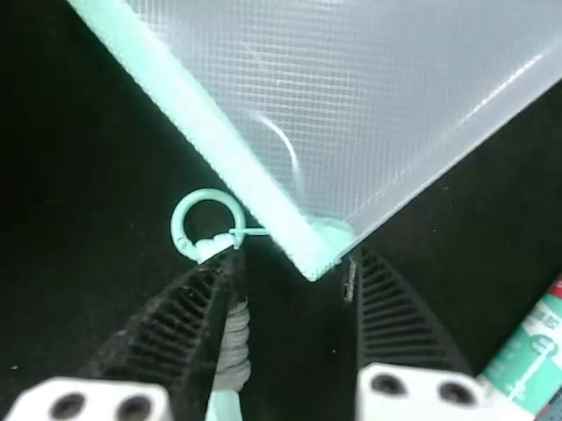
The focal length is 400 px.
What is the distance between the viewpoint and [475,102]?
131mm

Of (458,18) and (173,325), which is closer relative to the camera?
(173,325)

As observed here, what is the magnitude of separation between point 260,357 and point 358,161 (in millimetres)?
76

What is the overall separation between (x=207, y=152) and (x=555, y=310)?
0.124 metres

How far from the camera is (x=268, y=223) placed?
0.411 ft

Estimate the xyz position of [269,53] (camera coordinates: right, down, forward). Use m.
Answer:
(-0.002, -0.048, 0.125)

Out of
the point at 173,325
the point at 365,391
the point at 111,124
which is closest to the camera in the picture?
the point at 365,391

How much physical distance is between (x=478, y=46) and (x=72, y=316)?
0.159 meters

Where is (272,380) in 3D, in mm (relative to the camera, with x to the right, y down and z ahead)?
(-1, 63, 143)

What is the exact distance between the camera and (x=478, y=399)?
0.074m

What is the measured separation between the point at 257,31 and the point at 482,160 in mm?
85

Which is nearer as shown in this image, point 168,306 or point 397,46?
point 168,306

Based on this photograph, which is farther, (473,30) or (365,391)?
(473,30)

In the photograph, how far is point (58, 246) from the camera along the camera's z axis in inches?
5.15

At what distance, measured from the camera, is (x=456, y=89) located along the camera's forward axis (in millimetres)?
130

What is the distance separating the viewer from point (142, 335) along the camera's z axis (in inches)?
3.56

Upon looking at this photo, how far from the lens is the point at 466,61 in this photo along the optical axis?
12.8 cm

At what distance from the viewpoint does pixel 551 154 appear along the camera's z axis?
0.442ft

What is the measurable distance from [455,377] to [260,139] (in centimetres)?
8.2

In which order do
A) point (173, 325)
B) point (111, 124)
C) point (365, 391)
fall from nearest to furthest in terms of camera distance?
point (365, 391)
point (173, 325)
point (111, 124)

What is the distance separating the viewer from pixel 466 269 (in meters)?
0.140

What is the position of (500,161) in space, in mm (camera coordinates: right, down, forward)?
(75, -15, 134)

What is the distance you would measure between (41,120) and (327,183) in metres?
0.092
